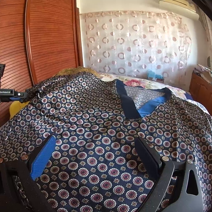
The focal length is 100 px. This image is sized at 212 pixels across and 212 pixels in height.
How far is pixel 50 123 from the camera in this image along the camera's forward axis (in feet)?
0.69

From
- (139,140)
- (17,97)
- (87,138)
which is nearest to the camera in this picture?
(139,140)

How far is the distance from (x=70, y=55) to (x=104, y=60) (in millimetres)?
1106

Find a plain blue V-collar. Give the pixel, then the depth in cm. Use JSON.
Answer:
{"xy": [130, 106], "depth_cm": 25.7}

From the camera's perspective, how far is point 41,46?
2.162ft

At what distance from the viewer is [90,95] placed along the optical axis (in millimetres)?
325

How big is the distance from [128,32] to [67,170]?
7.092 ft

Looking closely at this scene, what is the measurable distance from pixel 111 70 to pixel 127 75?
367mm

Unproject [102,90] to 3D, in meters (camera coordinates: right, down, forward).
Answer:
(-0.012, -0.056, 0.357)

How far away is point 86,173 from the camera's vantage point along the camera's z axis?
12.2 cm

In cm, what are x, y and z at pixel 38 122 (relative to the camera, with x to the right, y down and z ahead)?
(-16.9, 4.2, 20.8)

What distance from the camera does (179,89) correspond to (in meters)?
1.14

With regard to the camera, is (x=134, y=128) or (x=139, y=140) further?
(x=134, y=128)

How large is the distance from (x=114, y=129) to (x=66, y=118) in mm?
113

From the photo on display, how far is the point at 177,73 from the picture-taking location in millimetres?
1579

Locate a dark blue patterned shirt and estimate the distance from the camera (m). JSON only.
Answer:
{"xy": [97, 130], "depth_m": 0.196}

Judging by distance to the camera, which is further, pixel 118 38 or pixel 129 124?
pixel 118 38

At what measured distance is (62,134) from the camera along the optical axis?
18.2cm

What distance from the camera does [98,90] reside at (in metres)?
0.36

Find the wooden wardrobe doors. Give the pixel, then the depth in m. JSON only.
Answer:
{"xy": [32, 49], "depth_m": 0.577}
